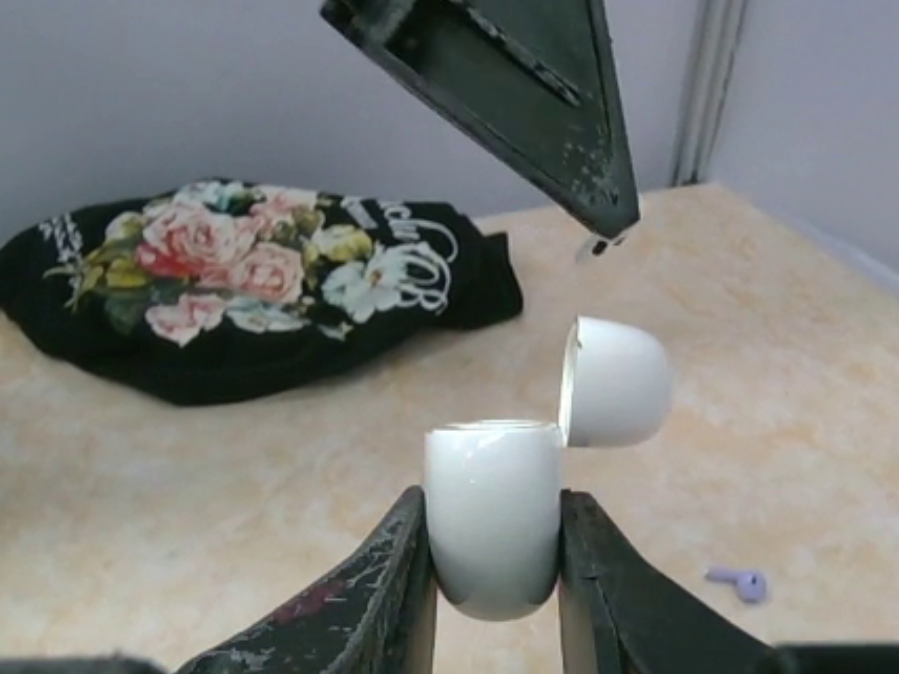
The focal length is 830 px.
Q1. How long is the floral pouch physically?
A1. 12.8 inches

Q2. In this image, which is closer: the floral pouch or the lilac earbud?
A2. The lilac earbud

